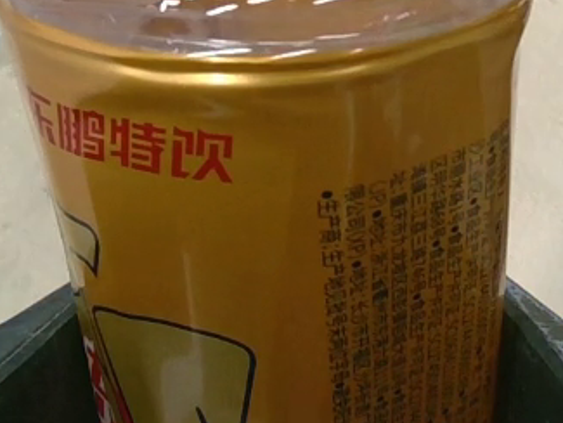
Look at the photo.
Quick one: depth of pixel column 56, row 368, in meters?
Roughly 0.111 meters from the viewpoint.
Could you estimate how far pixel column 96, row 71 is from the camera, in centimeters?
Depth: 7.3 centimeters.
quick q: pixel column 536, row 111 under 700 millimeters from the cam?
Yes.
